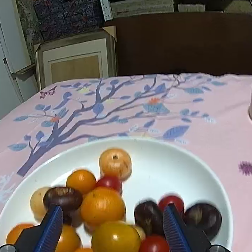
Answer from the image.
- dist pixel (x=31, y=166) to the yellow-orange fruit at pixel (x=116, y=244): 261 mm
- viewer distance to the yellow-orange fruit at pixel (x=116, y=244): 143 mm
- pixel (x=62, y=42) camera range: 1414 mm
- measured depth of pixel (x=224, y=181): 260 mm
- pixel (x=17, y=85) depth estimate: 1475 mm
- lens-to-pixel (x=31, y=166) distance: 351 mm
- depth difference (pixel (x=103, y=62) farther than pixel (x=91, y=229)): 1139 mm
